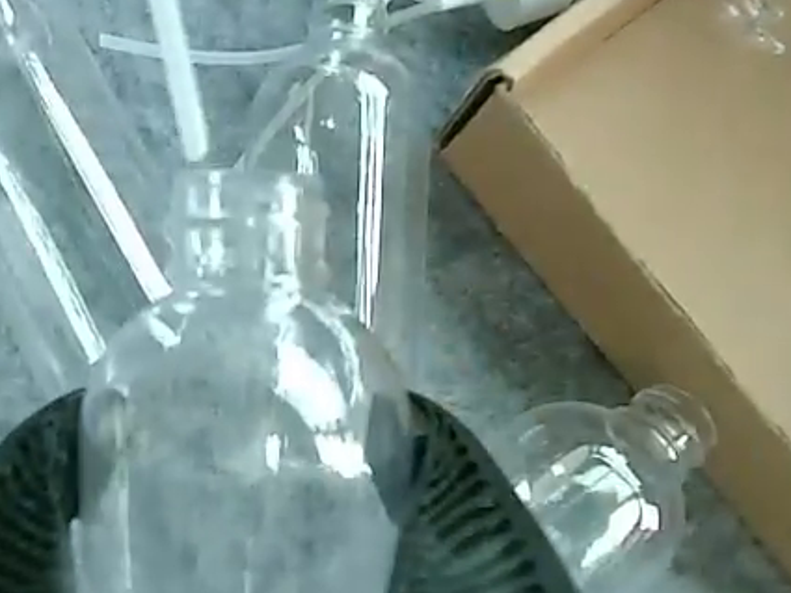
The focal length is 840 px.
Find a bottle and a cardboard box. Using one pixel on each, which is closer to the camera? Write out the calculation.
Bottle: at (246, 430), depth ≈ 10.5 cm
Cardboard box: at (656, 162), depth ≈ 22.5 cm
Comparison: 10.5 < 22.5
Answer: bottle
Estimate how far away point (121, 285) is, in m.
0.194
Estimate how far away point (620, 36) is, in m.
0.233
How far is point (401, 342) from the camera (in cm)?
20.1
